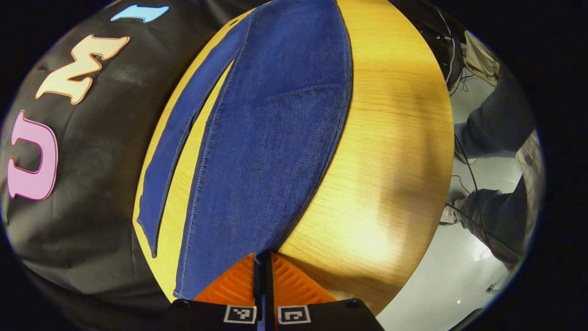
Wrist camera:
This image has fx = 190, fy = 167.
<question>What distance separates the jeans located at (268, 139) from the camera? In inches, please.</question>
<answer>The depth is 6.3 inches.</answer>
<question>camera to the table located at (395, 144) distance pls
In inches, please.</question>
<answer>Estimated at 4.1 inches.</answer>
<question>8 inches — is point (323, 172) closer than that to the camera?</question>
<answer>yes</answer>
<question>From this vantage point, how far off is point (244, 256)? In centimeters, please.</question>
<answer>13.7 centimeters.</answer>
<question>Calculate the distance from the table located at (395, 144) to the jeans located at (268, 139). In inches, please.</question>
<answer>That's roughly 4.1 inches.</answer>
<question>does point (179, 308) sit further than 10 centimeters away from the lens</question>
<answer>no</answer>
